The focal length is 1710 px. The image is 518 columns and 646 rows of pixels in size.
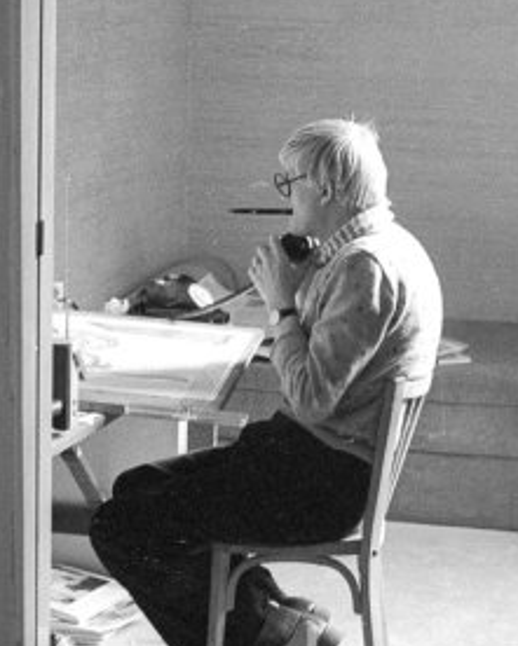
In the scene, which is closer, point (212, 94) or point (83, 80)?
point (83, 80)

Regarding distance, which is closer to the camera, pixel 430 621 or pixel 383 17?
pixel 430 621

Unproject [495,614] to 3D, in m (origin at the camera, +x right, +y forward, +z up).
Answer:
(0.53, 3.86, -0.65)

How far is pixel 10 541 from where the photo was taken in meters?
1.96

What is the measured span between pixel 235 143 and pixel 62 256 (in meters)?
1.10

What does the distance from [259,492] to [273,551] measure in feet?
0.37

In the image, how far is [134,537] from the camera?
10.5 ft

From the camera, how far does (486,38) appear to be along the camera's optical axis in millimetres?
4897

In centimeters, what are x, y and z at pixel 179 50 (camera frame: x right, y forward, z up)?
(-22, 478, 76)

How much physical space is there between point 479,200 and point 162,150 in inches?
37.5

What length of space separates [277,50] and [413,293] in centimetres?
196

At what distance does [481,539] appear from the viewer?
430cm

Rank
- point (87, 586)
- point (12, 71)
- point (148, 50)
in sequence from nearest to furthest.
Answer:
point (12, 71) → point (87, 586) → point (148, 50)

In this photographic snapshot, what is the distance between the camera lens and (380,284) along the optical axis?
10.1ft

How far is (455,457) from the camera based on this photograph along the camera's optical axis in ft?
14.3

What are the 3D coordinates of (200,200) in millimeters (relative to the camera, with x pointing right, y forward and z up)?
(-167, 4897, 352)

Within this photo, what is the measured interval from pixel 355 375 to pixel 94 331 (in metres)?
0.72

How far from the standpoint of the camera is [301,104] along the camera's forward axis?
491 centimetres

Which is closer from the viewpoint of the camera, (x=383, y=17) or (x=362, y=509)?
(x=362, y=509)

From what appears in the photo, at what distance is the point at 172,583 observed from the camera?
3238mm

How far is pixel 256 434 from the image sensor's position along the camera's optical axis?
317 centimetres

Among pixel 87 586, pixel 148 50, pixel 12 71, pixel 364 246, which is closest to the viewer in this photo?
pixel 12 71

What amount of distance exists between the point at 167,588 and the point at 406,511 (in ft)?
4.23
